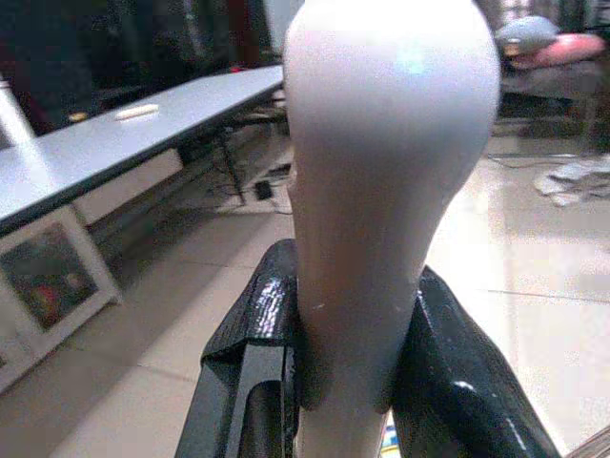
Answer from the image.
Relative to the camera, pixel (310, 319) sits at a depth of 2.5 in.
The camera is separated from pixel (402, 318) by 2.5 in.
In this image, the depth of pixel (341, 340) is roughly 2.5 in.
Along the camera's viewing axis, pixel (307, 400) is 3.0 in out.
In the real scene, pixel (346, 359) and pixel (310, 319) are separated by 0.4 in, point to point.
